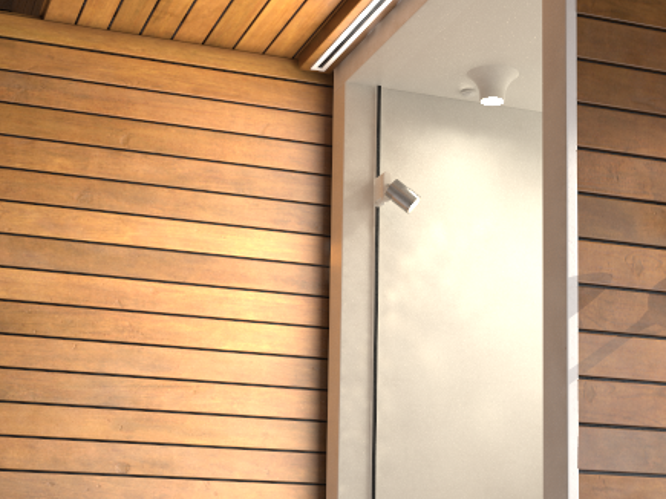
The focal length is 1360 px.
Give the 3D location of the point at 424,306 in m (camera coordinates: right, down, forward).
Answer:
(0.39, 0.24, 5.77)

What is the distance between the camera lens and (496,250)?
5.95 meters

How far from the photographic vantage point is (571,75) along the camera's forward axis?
402 centimetres

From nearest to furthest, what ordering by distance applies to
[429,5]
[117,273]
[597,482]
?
[597,482], [429,5], [117,273]

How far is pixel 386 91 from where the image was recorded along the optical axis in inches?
234

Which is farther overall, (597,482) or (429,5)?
(429,5)

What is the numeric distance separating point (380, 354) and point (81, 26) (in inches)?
71.7

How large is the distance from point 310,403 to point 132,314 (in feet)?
2.73

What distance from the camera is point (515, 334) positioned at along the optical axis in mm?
5889

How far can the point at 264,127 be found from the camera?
19.4ft

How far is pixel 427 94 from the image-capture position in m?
6.00

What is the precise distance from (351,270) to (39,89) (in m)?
1.46

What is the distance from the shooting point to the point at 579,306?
3862 mm

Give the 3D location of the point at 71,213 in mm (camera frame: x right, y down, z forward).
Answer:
(-1056, -141, 5527)

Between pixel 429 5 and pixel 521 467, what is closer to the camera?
pixel 429 5

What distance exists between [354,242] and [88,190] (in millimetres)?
1114

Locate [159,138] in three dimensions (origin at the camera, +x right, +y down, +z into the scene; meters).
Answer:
(-0.72, -0.45, 5.73)

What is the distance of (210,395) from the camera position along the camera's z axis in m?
5.55

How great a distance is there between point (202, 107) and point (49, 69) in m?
0.65

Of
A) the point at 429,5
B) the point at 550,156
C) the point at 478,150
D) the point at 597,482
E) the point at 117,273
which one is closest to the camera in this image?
the point at 597,482

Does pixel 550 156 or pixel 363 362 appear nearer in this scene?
pixel 550 156

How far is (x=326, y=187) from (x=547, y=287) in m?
2.11

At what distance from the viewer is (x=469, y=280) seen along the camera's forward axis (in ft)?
19.3
